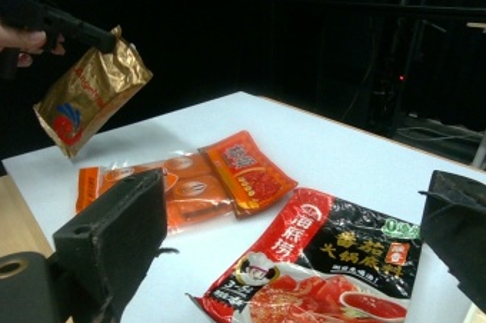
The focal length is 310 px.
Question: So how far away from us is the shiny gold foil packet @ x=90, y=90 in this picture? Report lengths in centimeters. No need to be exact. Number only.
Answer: 44

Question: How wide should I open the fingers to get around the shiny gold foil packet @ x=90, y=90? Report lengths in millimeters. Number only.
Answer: 90

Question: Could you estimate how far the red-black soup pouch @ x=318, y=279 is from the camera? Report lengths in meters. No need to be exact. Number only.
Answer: 0.27

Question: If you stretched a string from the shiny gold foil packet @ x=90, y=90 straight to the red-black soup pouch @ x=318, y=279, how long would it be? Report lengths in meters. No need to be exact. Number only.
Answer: 0.39

